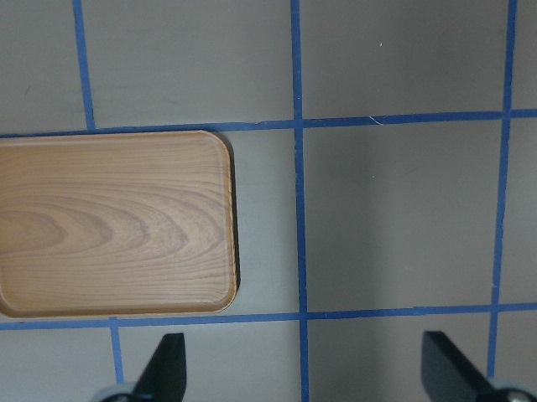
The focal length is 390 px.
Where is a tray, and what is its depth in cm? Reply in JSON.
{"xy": [118, 222], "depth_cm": 47.5}
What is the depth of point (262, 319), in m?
0.50
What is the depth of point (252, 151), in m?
0.46
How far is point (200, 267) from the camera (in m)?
0.48
